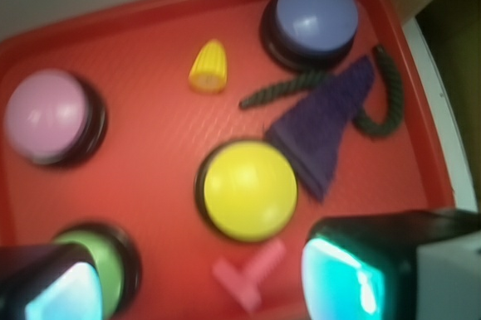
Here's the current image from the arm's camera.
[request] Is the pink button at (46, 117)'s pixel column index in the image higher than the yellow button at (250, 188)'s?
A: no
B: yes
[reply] A
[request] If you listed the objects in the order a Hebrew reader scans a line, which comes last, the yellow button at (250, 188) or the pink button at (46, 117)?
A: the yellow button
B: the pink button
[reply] B
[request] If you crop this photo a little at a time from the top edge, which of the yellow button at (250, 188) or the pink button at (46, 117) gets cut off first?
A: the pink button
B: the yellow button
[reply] A
